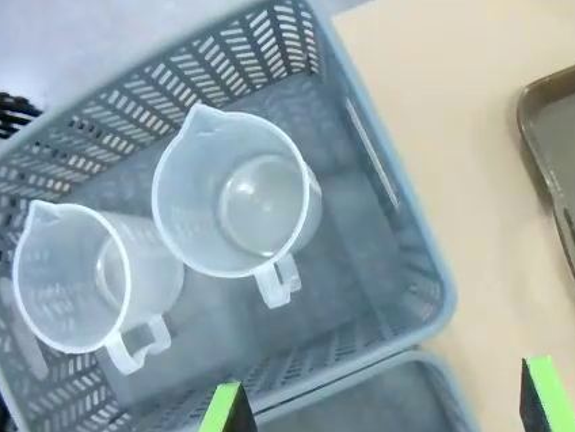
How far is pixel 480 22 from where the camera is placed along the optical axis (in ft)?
1.243

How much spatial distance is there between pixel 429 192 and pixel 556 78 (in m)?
0.140

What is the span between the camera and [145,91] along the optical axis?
0.321 meters

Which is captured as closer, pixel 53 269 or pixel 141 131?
pixel 53 269

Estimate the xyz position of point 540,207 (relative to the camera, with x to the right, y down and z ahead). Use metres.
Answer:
(0.205, -0.009, 0.364)

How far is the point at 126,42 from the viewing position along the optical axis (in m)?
1.424

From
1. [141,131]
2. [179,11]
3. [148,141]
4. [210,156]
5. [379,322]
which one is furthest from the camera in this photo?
[179,11]

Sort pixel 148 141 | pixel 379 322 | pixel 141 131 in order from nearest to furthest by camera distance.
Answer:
pixel 379 322
pixel 141 131
pixel 148 141

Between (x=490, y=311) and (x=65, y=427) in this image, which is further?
(x=490, y=311)

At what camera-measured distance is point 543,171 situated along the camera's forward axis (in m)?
0.339

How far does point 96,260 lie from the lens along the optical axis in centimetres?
40.6

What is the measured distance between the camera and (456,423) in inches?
14.18

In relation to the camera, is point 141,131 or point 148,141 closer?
point 141,131

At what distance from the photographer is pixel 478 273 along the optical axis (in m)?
0.371

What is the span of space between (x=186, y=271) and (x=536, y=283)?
28.8 centimetres

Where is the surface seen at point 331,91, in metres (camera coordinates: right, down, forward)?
(0.032, -0.094, 0.362)

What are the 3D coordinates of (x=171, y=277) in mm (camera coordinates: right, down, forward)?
(-91, 47, 374)

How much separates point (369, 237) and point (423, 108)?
0.115 m

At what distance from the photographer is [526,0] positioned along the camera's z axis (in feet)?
1.223

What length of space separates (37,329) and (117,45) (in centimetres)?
133.8

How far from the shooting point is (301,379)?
0.871ft

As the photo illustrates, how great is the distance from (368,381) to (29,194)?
1.050 feet

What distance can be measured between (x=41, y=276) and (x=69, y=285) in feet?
0.129
